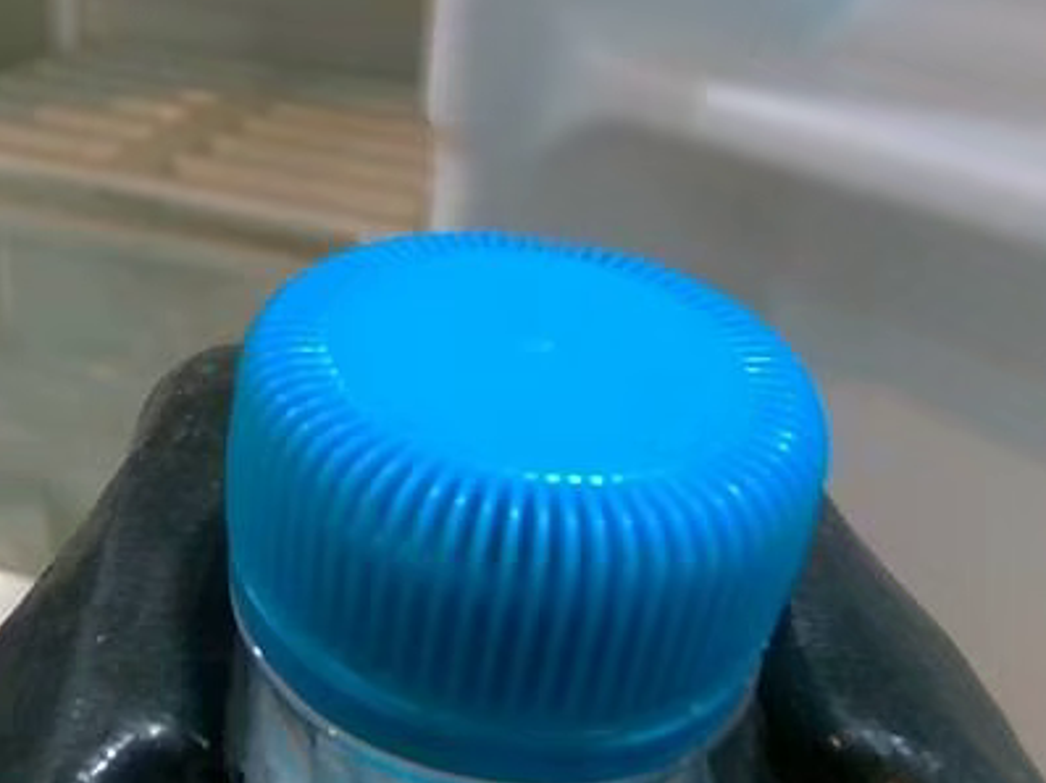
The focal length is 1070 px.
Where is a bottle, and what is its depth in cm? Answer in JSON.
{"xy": [524, 476], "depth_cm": 5.5}
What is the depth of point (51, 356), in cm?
52.7
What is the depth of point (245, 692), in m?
0.06
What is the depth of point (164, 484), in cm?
7.1
